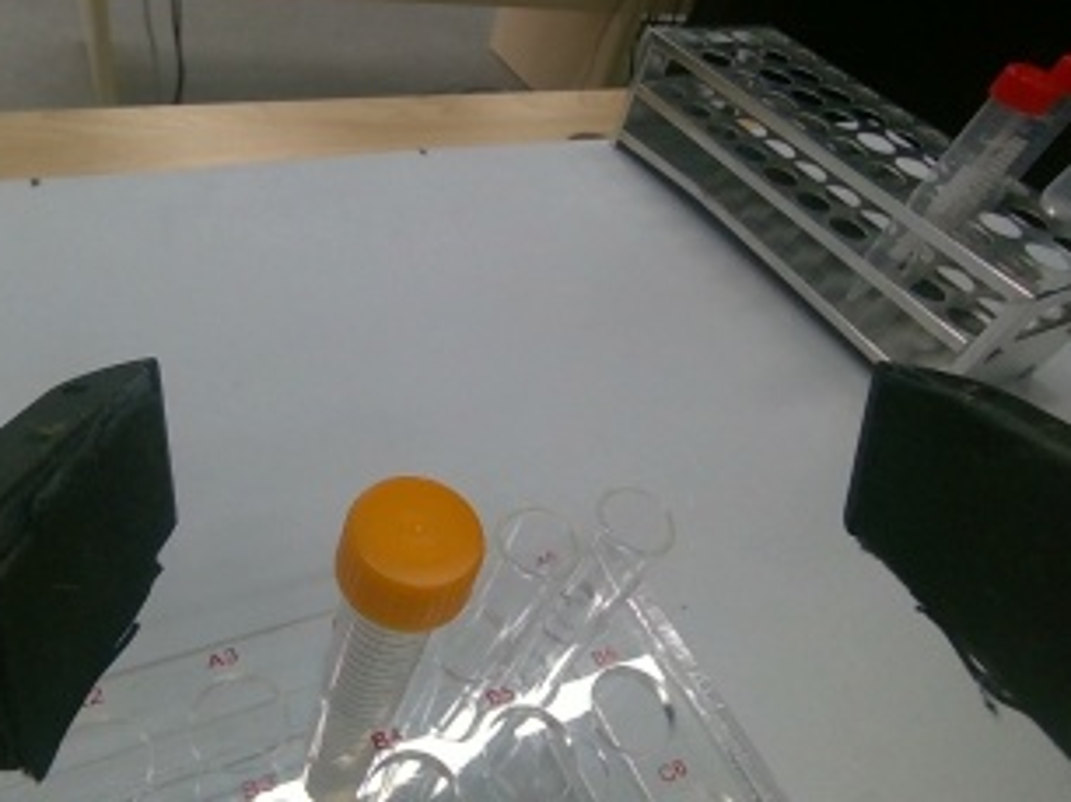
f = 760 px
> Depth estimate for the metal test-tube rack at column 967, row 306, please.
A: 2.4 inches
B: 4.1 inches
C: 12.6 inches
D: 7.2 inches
C
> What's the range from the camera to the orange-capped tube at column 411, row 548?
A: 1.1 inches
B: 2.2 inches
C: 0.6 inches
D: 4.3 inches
D
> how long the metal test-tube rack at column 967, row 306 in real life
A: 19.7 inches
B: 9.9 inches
B
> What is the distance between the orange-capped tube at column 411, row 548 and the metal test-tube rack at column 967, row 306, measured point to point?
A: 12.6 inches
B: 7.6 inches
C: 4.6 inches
A
